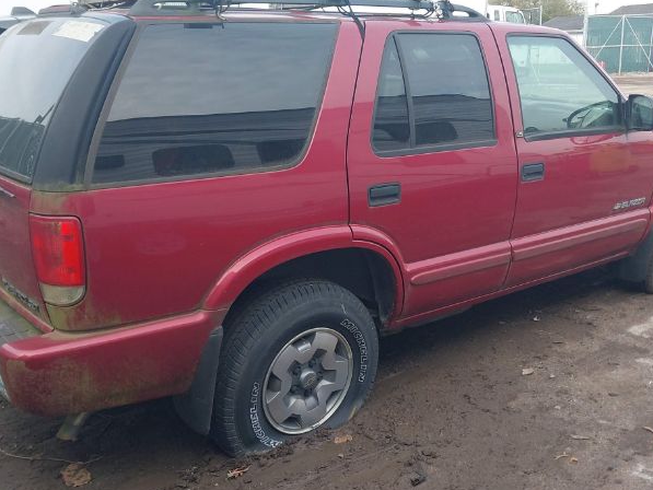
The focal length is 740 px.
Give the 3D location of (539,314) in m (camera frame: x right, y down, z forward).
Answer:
(1.40, 0.46, 4.90)

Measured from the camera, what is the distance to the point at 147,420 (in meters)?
3.63

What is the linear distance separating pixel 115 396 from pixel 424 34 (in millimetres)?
2229

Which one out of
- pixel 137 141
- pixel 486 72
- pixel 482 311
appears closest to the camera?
pixel 137 141

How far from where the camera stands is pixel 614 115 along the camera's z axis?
449cm

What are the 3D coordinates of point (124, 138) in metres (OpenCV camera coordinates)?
(-0.74, -0.39, 2.70)

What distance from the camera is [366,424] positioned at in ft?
11.6

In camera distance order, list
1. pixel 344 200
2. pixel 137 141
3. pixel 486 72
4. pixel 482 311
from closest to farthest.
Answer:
pixel 137 141, pixel 344 200, pixel 486 72, pixel 482 311

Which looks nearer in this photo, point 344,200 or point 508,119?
point 344,200

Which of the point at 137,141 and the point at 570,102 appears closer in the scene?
the point at 137,141

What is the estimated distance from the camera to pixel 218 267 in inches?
115

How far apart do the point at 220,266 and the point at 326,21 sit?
1233 millimetres

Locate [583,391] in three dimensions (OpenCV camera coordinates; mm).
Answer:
(1322, 751, 3838)

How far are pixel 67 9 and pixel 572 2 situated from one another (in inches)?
2453

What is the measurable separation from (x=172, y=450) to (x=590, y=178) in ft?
9.06

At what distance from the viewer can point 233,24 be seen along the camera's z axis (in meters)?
3.05

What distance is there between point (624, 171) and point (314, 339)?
7.79 ft

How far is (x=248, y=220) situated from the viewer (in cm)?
297

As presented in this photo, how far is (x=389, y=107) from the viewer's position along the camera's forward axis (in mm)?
3445

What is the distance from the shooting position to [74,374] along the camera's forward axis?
2.70 m

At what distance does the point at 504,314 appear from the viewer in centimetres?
491

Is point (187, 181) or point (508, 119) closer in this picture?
point (187, 181)

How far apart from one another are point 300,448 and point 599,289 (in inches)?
116
